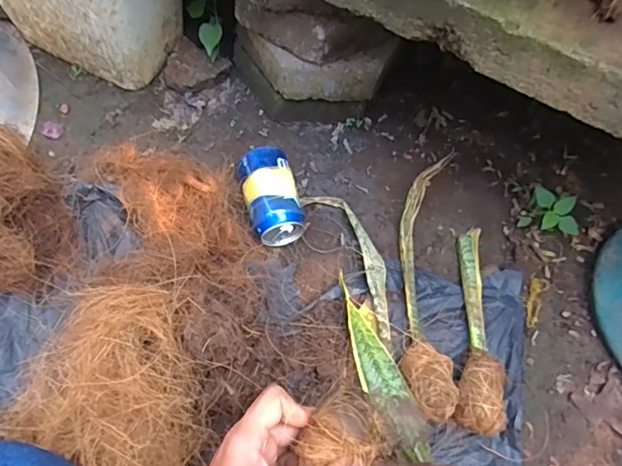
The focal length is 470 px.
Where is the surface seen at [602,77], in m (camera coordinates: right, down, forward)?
(0.218, -0.117, 0.371)

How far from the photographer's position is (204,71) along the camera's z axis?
2.176 ft

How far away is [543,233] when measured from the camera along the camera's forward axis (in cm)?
64.3

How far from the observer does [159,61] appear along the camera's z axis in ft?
2.209

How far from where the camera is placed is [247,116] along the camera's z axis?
679 millimetres

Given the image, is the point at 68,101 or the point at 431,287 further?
the point at 68,101

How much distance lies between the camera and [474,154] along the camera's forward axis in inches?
26.89

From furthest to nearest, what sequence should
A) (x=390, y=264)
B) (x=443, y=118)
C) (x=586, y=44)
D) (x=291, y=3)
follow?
1. (x=443, y=118)
2. (x=390, y=264)
3. (x=291, y=3)
4. (x=586, y=44)

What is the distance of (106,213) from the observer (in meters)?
0.585

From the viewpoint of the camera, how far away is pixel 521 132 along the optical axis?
706 mm

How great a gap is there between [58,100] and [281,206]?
382 mm

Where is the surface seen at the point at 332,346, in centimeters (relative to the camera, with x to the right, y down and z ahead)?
(2.3, 12.9, 53.7)

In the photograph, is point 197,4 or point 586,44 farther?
point 197,4

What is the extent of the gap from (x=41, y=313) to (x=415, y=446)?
432mm

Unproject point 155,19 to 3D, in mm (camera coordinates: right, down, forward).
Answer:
(-205, -280, 605)

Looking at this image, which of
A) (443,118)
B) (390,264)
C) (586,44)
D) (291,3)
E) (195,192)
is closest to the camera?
(586,44)

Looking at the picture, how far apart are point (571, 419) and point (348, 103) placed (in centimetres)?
46.2

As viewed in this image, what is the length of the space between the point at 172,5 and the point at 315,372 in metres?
0.516

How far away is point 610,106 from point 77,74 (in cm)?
66.4

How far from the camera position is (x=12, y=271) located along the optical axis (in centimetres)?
46.6

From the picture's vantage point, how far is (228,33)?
0.671m

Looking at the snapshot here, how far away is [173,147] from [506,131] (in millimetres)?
474

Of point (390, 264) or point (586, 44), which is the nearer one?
point (586, 44)
